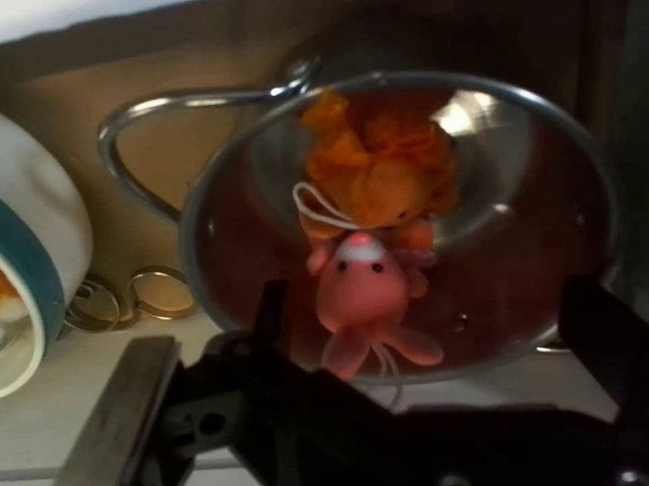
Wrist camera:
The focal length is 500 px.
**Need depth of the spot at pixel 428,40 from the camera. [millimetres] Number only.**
142

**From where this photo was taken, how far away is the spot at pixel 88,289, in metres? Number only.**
0.249

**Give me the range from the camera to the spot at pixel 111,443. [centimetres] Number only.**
8.4

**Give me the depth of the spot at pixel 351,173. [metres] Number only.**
0.155

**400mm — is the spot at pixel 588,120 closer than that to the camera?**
Yes.

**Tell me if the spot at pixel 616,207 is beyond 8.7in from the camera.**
No.

